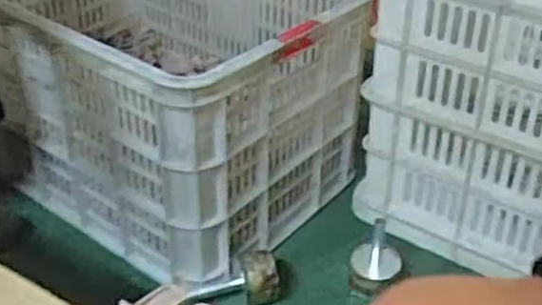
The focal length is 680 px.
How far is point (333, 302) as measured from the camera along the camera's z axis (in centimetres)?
85.6

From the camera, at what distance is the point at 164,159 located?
0.744 meters

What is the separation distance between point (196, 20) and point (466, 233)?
22.34 inches

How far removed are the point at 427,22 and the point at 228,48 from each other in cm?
43.1

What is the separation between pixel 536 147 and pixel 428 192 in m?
0.171

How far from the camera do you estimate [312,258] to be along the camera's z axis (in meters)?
0.916

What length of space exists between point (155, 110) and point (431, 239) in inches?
16.26

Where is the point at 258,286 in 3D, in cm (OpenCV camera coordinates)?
(-1.3, 15.4, 80.3)

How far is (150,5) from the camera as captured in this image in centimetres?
121.6

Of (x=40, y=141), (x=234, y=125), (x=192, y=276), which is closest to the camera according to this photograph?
(x=234, y=125)

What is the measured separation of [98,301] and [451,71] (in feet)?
1.666

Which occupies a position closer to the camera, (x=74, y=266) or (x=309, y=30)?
(x=309, y=30)

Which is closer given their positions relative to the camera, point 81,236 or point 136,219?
point 136,219

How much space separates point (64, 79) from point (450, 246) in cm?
52.6

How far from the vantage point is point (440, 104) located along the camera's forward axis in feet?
2.621

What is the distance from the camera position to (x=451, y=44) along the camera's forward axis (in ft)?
2.501

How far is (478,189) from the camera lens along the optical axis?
2.736 ft

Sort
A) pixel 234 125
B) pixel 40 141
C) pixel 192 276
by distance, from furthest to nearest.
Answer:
pixel 40 141 > pixel 192 276 > pixel 234 125

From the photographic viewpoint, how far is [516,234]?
831 millimetres

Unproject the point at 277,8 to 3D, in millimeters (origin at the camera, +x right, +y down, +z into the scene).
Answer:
(10, -215, 1008)

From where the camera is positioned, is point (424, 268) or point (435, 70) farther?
point (424, 268)

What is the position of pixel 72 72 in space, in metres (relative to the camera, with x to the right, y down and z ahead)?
(-0.227, -0.092, 0.805)

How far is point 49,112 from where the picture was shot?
0.884 meters
